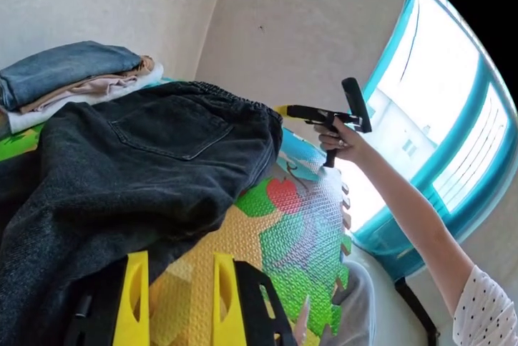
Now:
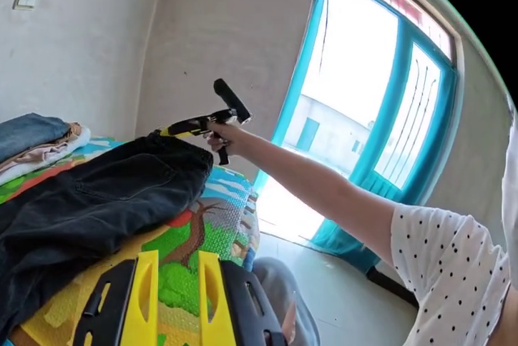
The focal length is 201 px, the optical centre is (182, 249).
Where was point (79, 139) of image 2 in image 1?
[150, 75]
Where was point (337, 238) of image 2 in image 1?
[379, 238]
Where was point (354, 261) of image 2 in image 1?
[388, 266]
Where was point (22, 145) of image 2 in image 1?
[82, 72]
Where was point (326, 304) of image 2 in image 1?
hidden
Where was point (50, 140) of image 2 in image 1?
[117, 71]
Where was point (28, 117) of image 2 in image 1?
[85, 44]
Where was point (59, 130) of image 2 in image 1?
[129, 60]
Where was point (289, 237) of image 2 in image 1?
hidden
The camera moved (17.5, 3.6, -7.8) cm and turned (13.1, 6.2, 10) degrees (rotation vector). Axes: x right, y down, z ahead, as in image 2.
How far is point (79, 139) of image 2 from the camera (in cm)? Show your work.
Match in image 1: (150, 75)
Lens distortion: too large to triangulate
Depth ≈ 71.4 cm
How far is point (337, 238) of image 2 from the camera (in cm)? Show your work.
Match in image 1: (379, 238)
Lens distortion: too large to triangulate
Depth ≈ 172.3 cm
